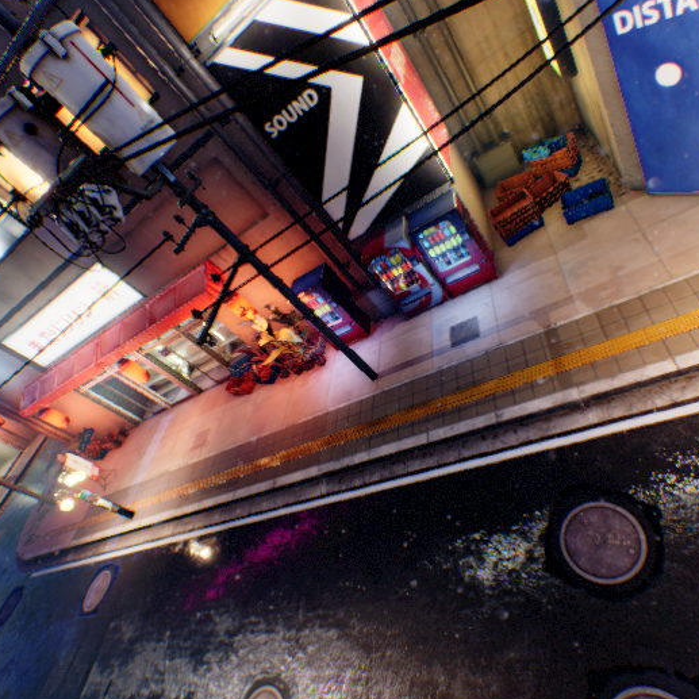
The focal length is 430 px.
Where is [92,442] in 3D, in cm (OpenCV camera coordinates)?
(-1011, 370, 1771)

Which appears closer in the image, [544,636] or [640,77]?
[544,636]

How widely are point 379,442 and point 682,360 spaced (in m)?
5.39

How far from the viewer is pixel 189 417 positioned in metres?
15.4

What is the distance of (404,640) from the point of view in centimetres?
640

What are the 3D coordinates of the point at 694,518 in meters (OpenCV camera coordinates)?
(4.22, 2.07, 5.06)

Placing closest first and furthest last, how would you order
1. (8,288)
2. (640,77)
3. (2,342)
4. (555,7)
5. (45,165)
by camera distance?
(45,165) < (640,77) < (555,7) < (8,288) < (2,342)

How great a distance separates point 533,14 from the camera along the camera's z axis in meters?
8.89

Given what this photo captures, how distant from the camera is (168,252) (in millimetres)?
11645

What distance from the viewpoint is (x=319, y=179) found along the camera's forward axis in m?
9.18

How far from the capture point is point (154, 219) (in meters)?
11.0

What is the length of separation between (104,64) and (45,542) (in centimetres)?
1725

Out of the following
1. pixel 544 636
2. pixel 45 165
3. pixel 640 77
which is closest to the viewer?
pixel 544 636

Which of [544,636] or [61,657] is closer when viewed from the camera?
[544,636]

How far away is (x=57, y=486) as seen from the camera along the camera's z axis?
19.5 meters

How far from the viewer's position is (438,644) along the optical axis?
19.9ft

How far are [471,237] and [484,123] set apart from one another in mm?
4223

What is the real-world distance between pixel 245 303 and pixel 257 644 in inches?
297

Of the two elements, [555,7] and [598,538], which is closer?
[598,538]

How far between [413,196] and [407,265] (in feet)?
5.09

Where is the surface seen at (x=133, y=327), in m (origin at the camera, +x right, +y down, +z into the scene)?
(-6.19, -0.62, 12.82)

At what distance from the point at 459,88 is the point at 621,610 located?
11.4 metres

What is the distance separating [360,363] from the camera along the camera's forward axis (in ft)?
32.4
